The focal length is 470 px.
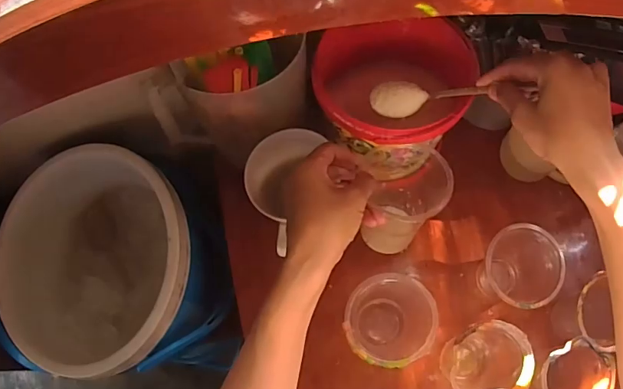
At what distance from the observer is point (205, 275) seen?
26.52 inches

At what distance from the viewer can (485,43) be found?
0.441m

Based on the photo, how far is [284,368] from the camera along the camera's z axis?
0.335m

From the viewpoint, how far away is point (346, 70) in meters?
0.501

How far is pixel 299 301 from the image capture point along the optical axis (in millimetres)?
342

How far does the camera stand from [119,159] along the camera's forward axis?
61.7 cm

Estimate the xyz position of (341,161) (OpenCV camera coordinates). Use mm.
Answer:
(27, -29, 427)

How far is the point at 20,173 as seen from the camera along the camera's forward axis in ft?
1.968

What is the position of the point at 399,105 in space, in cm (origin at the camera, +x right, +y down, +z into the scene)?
(7.6, -8.1, 41.6)

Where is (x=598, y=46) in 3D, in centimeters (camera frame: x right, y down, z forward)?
(27.2, -15.9, 38.9)

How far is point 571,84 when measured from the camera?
0.287 m

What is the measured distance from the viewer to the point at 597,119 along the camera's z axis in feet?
0.914
